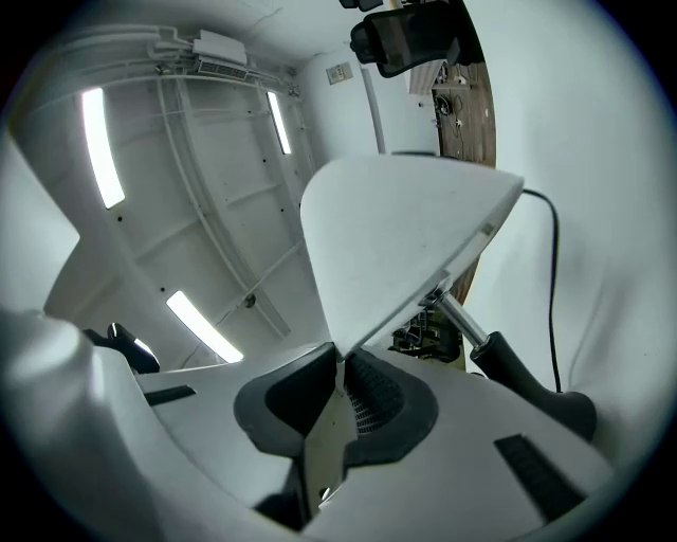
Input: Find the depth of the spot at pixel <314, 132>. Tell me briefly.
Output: Estimated at 3.25 meters.
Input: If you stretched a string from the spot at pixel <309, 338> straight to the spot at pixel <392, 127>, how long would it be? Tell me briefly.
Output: My estimate is 5.06 meters.
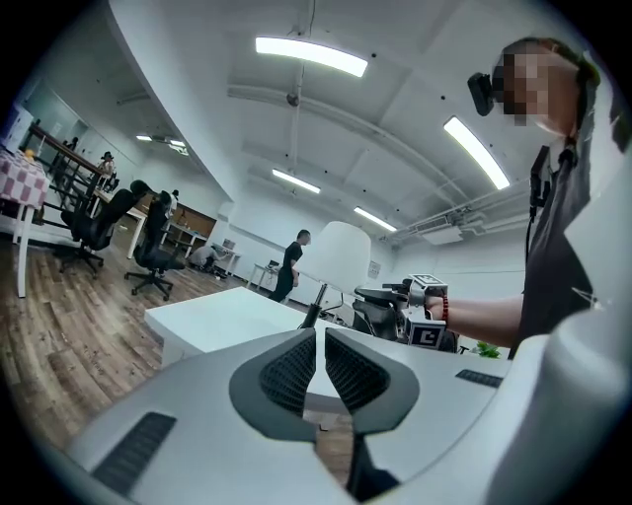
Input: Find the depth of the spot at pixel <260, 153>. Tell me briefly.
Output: Estimated at 3.35 meters.
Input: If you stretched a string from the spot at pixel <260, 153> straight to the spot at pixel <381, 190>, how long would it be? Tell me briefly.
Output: My estimate is 3.28 meters.
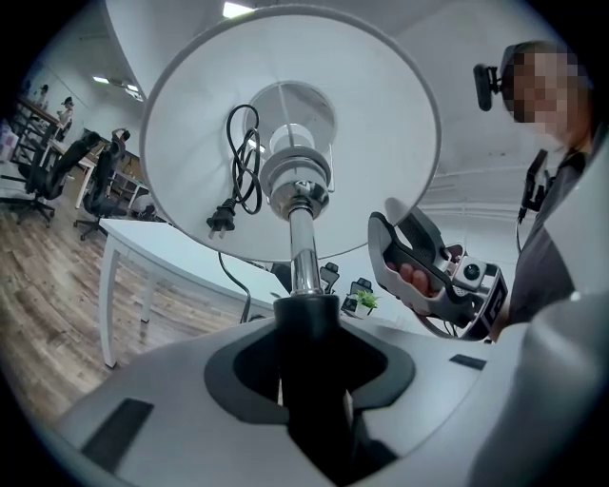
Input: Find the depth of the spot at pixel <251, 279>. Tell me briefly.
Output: Estimated at 0.74 meters.
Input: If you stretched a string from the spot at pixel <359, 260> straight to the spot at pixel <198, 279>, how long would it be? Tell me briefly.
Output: My estimate is 3.89 meters.
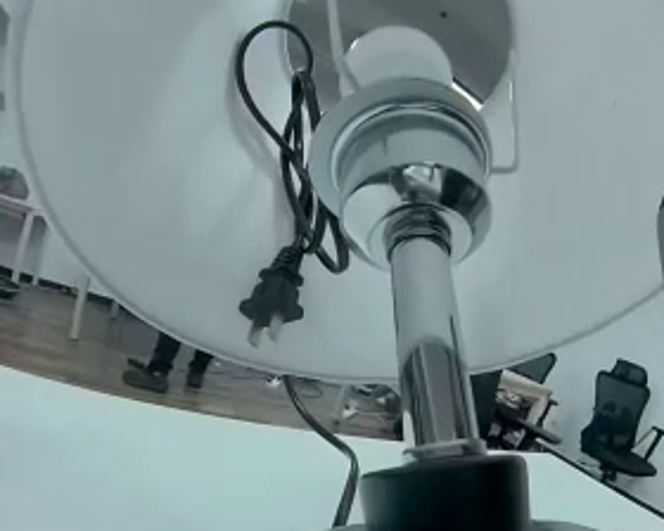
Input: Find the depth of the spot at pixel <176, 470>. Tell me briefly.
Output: Estimated at 0.26 meters.
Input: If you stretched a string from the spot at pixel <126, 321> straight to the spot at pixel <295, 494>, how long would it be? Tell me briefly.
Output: My estimate is 3.75 meters.
